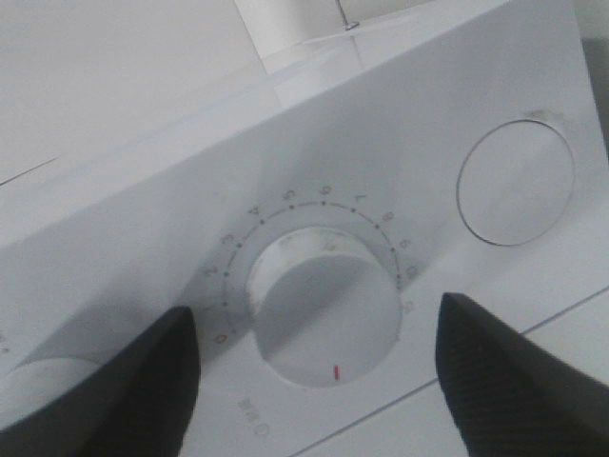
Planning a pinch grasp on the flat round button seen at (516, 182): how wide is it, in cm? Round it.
4 cm

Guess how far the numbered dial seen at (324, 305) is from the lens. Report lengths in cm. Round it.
11 cm

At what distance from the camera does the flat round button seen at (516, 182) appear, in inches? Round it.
5 in

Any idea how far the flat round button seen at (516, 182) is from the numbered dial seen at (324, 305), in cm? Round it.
6 cm

